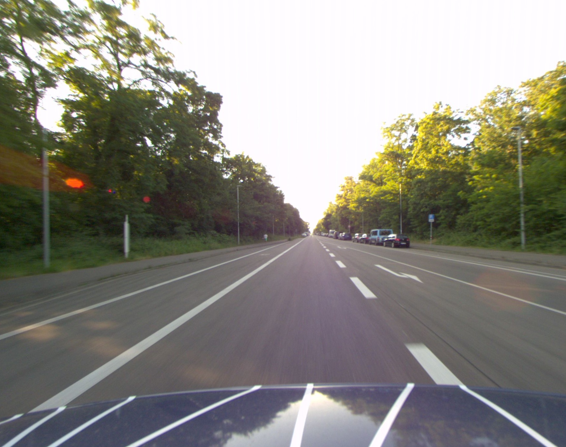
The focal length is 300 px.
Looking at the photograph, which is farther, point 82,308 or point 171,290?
point 171,290

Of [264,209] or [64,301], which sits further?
[264,209]

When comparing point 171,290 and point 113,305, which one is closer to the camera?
point 113,305

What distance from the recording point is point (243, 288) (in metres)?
9.35

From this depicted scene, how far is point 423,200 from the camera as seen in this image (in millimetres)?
33626

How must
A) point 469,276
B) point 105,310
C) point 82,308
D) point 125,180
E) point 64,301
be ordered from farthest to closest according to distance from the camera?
point 125,180 > point 469,276 > point 64,301 > point 82,308 > point 105,310

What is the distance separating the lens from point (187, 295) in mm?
8923

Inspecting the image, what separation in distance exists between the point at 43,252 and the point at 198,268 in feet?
24.7

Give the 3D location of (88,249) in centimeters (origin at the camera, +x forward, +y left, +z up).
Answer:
(1923, 1164, -164)

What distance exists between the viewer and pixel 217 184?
37.7 metres

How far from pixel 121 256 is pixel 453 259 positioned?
831 inches

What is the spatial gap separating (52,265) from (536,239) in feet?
92.2

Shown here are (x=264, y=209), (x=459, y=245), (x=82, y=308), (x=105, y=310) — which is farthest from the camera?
(x=264, y=209)

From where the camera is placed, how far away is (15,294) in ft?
32.8

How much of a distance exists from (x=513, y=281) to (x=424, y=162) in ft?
91.1

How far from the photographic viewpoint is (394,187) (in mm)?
43251

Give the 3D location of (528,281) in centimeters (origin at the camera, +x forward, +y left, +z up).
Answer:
(904, -820, -193)

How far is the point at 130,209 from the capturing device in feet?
83.4

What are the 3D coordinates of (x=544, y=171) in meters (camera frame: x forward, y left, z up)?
(20.69, -19.73, 3.89)

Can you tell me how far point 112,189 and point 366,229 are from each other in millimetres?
55530

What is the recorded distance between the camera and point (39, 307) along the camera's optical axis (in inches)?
334

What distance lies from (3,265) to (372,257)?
734 inches

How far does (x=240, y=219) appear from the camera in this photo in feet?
140
